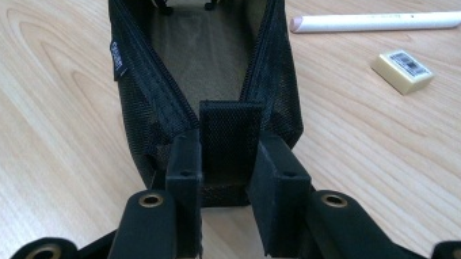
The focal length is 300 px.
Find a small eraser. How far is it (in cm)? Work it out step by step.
Location: (399, 68)
Edges: (382, 54), (422, 87)
Span in the image = sqrt((422 - 382)**2 + (87 - 54)**2) = 52 px
True span ~ 3.5 cm
Depth = focal length * true span / span in the image = 300 * 3.5 / 52 = 20.2 cm
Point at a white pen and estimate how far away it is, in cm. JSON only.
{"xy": [423, 21], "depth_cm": 24.3}
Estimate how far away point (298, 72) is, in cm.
21.9
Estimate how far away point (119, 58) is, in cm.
12.5
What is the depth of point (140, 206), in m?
0.069
